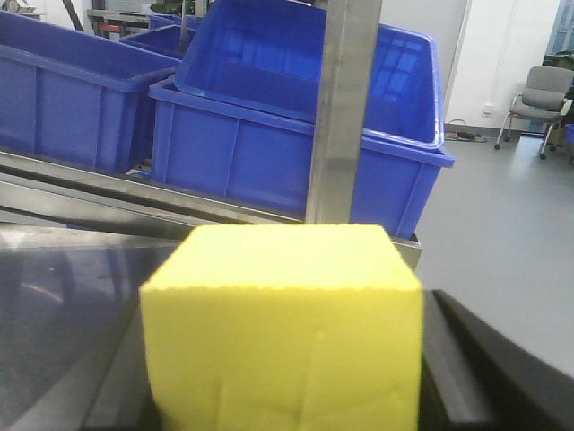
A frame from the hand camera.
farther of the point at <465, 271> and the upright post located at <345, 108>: point at <465, 271>
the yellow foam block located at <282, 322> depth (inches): 2.9
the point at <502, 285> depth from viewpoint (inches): 84.0
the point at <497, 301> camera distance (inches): 78.8
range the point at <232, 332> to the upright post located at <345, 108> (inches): 21.5
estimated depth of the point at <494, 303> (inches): 78.4
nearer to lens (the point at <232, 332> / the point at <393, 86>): point at <232, 332>
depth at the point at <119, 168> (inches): 28.4
